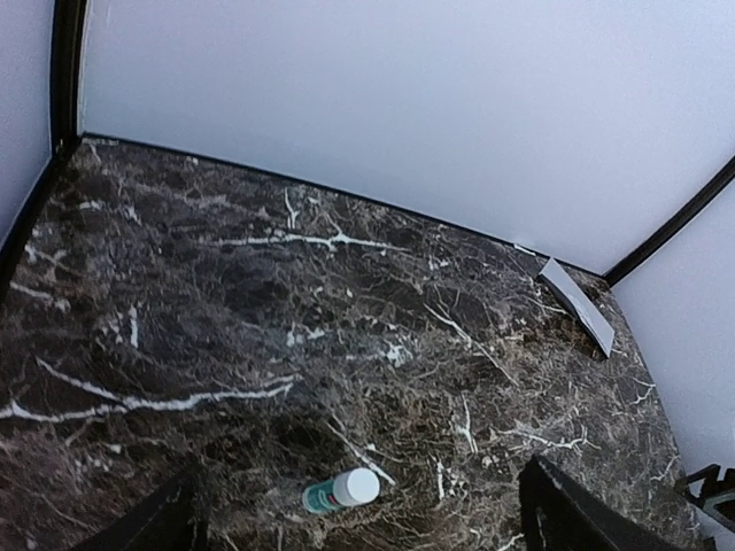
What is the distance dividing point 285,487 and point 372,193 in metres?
0.44

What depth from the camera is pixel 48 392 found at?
234 millimetres

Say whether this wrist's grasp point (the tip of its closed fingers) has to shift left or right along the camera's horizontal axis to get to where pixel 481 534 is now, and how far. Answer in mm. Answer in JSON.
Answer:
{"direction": "right", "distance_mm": 122}

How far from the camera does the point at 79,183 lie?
356mm

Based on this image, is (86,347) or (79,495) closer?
(79,495)

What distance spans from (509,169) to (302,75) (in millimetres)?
359

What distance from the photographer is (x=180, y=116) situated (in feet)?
1.44

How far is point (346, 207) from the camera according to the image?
0.54 metres

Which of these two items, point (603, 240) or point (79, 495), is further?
point (603, 240)

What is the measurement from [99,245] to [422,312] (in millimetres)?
372

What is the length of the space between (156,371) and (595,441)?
587 millimetres

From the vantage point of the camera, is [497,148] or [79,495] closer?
[79,495]

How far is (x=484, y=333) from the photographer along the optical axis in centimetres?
51.2

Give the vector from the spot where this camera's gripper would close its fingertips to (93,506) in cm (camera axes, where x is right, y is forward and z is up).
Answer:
(-19.2, 11.2, -11.0)

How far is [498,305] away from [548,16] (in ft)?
1.37

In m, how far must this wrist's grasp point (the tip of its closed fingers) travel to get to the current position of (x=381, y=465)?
0.27

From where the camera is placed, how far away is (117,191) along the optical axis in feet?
1.23

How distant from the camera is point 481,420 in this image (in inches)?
16.44

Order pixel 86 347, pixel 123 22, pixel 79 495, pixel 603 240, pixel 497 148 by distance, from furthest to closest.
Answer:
pixel 603 240, pixel 497 148, pixel 123 22, pixel 86 347, pixel 79 495

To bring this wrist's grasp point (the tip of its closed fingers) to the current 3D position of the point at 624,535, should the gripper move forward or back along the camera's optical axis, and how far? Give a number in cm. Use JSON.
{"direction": "back", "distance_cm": 4.2}

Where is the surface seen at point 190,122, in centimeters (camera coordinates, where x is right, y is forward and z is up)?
(-21.5, 44.9, 19.9)

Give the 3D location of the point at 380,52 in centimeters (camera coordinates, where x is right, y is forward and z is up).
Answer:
(2.7, 41.9, 26.9)

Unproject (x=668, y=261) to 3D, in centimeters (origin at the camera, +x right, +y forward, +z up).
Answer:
(77.7, 77.3, 4.0)

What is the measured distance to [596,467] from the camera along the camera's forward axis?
1.491ft

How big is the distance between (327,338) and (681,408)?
86.5 cm

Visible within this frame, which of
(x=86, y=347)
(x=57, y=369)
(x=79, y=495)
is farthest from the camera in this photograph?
(x=86, y=347)

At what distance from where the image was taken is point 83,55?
13.33 inches
